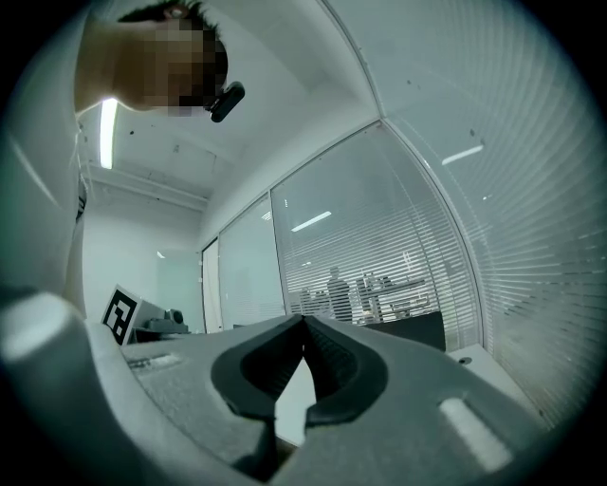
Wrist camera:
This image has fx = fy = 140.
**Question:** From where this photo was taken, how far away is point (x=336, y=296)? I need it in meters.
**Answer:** Its depth is about 0.873 meters.

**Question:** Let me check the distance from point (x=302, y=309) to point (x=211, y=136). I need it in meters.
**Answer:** It comes to 2.764 meters.

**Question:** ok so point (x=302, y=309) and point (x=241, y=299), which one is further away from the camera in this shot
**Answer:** Farther: point (x=241, y=299)

